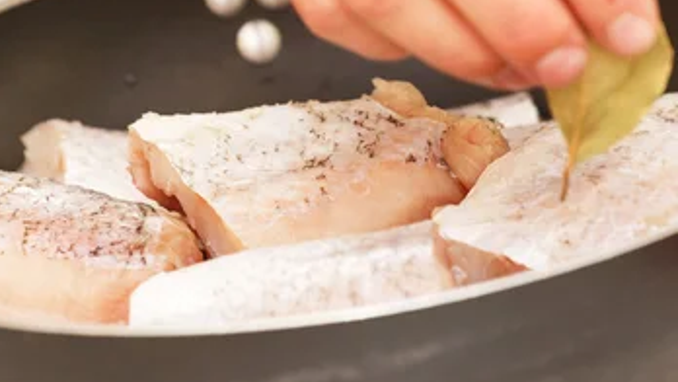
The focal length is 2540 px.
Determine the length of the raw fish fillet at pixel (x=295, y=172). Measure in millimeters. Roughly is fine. 100 millimeters.
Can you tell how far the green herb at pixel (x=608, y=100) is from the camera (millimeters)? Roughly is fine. 672 millimeters.
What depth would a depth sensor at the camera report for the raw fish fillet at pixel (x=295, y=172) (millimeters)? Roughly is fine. 781 millimeters.
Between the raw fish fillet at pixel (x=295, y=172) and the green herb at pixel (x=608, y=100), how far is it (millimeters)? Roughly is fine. 140 millimeters.
